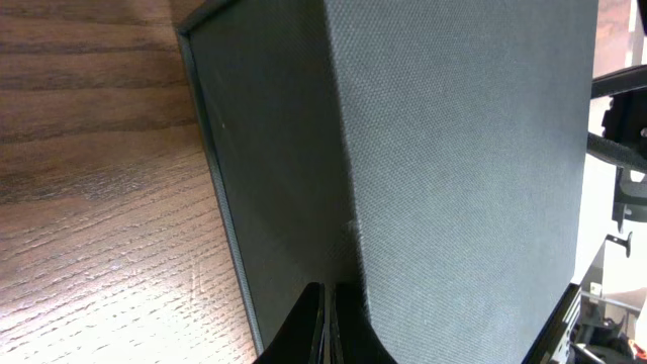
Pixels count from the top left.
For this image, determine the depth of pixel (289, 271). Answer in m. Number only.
0.107
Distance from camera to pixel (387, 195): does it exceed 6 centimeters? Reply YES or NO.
YES.
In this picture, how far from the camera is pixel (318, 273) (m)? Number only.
0.093
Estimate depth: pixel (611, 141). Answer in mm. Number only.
208
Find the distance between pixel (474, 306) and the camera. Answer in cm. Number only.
12.2
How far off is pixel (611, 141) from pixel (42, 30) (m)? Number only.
0.290
